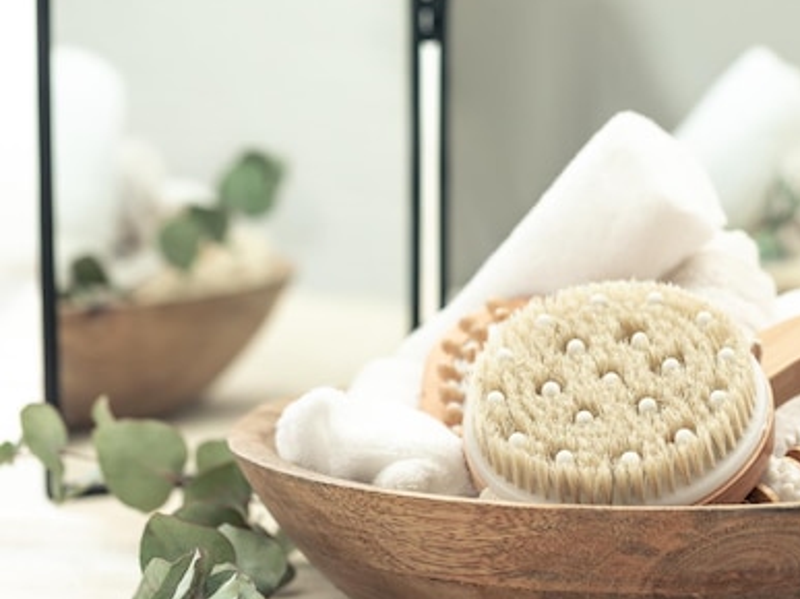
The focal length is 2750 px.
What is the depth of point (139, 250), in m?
1.19
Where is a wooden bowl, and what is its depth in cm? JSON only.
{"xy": [621, 558], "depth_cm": 82.1}
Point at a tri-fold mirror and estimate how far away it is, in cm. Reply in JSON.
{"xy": [732, 48], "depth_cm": 118.4}
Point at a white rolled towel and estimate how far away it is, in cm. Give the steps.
Pixel: (598, 224)
Endpoints: (400, 352), (697, 162)
Size in pixels = √((697 − 400)² + (352 − 162)²) = 353 px
True size ≈ 12.2 cm
Depth = focal length × true size / size in pixels = 2750 × 12.2 / 353 = 95.0 cm
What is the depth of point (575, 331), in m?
0.86
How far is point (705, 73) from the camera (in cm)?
118.3
